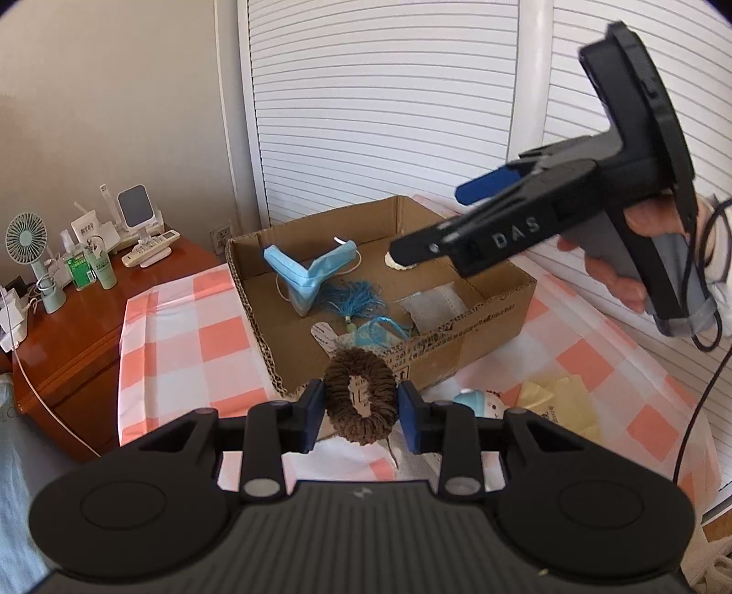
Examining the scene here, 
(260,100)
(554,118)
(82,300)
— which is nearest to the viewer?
(554,118)

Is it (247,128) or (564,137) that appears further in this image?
(247,128)

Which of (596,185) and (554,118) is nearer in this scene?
(596,185)

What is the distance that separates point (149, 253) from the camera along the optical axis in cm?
58.7

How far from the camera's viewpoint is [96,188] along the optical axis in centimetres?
62.6

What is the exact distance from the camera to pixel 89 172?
0.591 m

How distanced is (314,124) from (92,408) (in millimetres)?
763

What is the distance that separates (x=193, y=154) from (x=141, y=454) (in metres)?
0.976

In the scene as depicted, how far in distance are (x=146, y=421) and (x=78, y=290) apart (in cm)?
49.1

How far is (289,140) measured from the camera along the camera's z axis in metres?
0.799

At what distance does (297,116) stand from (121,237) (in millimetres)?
514

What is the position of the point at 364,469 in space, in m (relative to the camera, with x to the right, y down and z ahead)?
(0.002, 0.128, 0.248)

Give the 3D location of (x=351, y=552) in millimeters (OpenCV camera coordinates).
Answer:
(-2, 39, 44)

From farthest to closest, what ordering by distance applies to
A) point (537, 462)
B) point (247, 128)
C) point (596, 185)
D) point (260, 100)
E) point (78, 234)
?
point (247, 128)
point (260, 100)
point (78, 234)
point (596, 185)
point (537, 462)

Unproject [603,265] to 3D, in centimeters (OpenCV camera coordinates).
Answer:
(13.5, -2.3, 15.4)

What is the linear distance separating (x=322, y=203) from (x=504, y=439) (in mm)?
835

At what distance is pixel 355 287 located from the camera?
39.1cm

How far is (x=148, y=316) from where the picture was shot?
1.259 ft

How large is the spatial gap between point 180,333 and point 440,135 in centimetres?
52.5

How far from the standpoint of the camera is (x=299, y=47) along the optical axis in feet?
1.992

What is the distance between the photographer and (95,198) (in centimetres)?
63.6

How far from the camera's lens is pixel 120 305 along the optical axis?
1.621 feet

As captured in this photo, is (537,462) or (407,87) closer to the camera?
(537,462)
